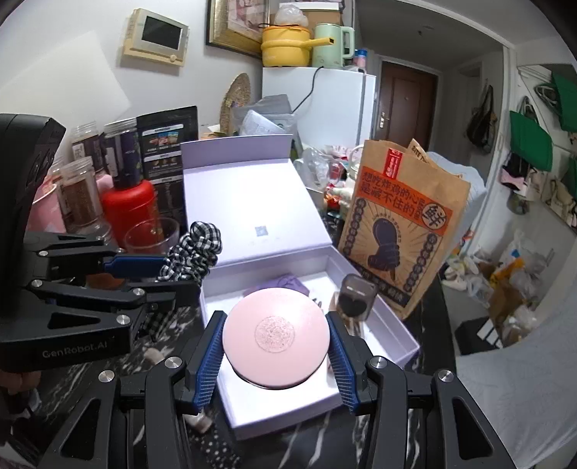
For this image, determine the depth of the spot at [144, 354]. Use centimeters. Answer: 22.1
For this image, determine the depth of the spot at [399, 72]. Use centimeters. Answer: 274.2
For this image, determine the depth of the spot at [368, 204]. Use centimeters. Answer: 32.3
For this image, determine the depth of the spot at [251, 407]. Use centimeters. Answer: 20.6
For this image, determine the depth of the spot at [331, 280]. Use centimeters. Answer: 39.5
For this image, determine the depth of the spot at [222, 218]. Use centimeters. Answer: 37.0
